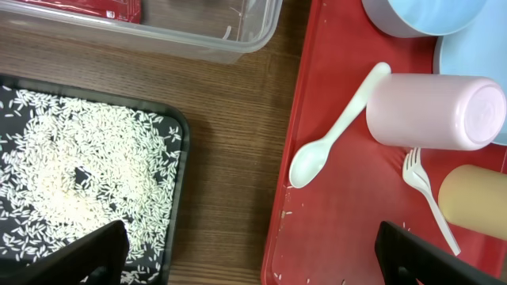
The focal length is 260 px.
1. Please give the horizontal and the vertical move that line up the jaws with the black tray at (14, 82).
left 7.8 in / up 1.0 in
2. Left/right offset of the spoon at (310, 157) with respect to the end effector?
right 2.3 in
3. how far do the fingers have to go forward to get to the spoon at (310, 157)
roughly 6.2 in
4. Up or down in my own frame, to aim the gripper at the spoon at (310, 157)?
down
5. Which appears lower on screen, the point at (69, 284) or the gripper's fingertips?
the point at (69, 284)
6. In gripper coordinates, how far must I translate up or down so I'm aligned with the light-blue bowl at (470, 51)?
up 1.6 in
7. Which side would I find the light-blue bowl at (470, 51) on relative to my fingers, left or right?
right
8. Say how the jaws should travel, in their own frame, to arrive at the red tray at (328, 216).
right 3.2 in / down 4.8 in / forward 5.7 in
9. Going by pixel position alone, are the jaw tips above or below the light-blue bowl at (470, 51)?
below
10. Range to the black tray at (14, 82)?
roughly 8.3 in
